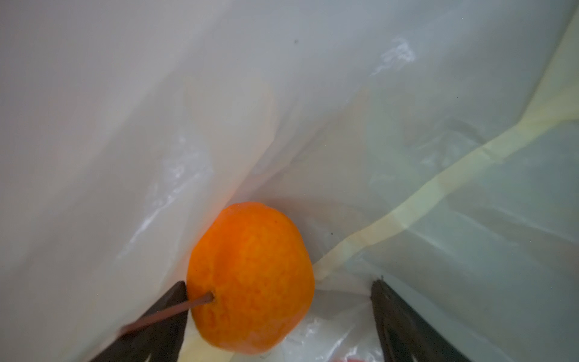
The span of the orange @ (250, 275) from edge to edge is 2 in.
